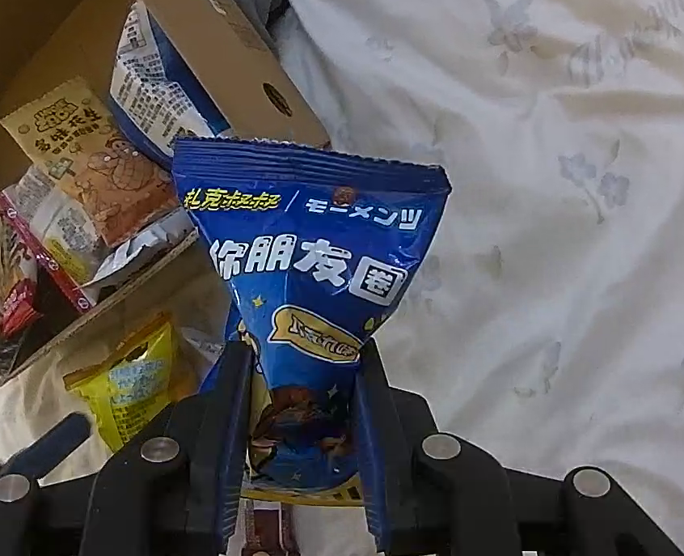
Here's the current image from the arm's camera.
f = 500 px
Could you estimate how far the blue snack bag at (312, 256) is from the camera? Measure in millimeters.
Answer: 105 mm
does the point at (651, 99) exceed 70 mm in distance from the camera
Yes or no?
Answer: yes
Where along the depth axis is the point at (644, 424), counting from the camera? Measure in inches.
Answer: 6.4 in
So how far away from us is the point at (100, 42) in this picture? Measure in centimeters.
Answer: 26.0 cm
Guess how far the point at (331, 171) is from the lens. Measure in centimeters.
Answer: 11.0 cm
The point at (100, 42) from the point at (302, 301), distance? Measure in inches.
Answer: 10.2 in
